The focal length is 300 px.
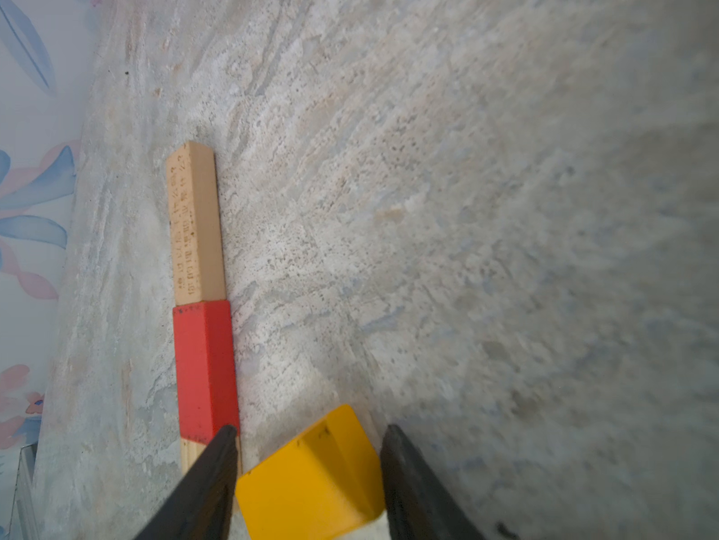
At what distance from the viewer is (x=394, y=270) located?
0.333ft

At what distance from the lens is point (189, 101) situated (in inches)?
6.42

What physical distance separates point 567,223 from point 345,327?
0.068 meters

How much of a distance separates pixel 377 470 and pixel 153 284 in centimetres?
17.1

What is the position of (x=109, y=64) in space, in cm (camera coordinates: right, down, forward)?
(-21.2, -16.4, 22.7)

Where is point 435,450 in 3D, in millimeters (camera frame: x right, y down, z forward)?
(22, 50, 94)

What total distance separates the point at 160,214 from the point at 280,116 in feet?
0.358

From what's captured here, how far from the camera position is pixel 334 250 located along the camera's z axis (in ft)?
0.370

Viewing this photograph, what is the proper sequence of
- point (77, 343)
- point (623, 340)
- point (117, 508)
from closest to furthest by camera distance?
1. point (623, 340)
2. point (117, 508)
3. point (77, 343)

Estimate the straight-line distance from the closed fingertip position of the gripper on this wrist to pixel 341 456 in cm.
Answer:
1.0

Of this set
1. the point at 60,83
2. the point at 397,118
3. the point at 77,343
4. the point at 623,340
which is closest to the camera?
the point at 623,340

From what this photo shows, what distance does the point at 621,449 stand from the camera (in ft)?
0.249

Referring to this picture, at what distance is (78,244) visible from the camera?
0.842 ft

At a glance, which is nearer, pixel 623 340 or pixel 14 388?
pixel 623 340

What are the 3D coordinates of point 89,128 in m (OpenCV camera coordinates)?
(-0.253, -0.124, 0.247)

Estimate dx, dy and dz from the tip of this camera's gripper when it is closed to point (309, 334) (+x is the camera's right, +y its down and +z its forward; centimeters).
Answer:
(-0.6, -2.7, 2.3)

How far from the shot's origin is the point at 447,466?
0.303 feet

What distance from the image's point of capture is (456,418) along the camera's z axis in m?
0.092

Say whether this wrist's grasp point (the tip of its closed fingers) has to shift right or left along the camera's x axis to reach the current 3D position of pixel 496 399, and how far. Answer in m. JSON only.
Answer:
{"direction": "right", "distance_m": 0.050}

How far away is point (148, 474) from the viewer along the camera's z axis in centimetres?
17.6

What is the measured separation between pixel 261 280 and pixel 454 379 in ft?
0.277

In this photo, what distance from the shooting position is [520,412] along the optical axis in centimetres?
8.5

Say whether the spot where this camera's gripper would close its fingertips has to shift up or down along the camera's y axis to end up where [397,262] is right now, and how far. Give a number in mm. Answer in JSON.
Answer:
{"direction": "up", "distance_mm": 53}

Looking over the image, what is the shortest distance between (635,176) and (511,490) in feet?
0.247

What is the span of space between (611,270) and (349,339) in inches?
2.79

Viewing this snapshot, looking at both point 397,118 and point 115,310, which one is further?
point 115,310

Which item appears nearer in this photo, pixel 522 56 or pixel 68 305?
pixel 522 56
